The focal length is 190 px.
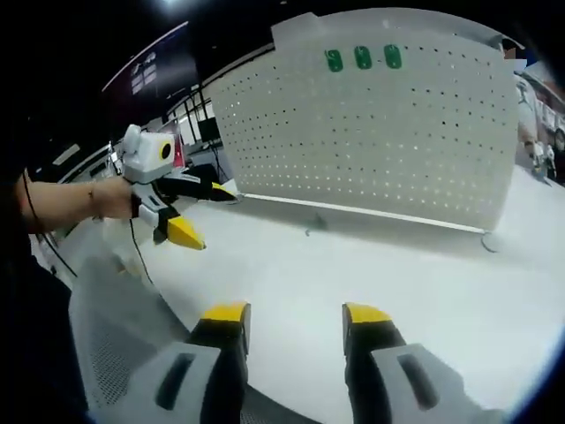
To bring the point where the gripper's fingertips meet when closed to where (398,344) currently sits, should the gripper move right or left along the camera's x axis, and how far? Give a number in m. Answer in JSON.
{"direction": "right", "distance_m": 0.029}

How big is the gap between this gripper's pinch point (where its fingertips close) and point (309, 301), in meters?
0.131

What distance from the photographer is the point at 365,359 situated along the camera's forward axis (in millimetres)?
49

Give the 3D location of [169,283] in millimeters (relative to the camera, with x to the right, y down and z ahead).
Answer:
(-256, 140, 307)

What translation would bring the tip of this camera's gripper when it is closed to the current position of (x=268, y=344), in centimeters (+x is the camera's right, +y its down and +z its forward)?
(-4.2, 10.6, 6.7)

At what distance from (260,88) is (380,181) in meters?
0.324

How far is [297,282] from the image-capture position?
27.4 centimetres

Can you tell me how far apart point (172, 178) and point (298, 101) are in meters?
0.273

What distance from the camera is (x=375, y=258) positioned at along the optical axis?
0.280 meters

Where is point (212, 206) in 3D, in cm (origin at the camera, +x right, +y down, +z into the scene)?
(-27.0, -3.4, 58.1)

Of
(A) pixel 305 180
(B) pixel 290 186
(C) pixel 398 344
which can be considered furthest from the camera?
(B) pixel 290 186

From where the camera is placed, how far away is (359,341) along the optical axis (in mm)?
59

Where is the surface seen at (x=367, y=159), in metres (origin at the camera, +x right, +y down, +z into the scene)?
(0.139, -0.107, 0.319)

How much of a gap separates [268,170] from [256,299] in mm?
323

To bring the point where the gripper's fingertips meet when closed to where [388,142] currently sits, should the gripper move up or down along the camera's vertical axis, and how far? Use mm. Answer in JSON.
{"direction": "up", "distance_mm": 184}

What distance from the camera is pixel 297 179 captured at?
43.9 centimetres

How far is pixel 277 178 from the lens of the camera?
1.546ft

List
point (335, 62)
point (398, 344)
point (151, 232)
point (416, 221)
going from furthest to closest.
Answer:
point (151, 232) > point (416, 221) > point (335, 62) > point (398, 344)

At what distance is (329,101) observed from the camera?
29.0 centimetres

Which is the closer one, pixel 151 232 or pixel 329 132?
pixel 329 132

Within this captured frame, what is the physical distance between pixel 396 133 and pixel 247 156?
373 mm

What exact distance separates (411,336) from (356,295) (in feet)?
0.333

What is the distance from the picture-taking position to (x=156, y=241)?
0.457 metres

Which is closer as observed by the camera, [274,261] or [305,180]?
[274,261]

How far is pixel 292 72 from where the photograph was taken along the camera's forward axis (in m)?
0.286

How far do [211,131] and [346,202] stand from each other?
292.5 centimetres

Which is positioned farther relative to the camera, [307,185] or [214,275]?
[307,185]
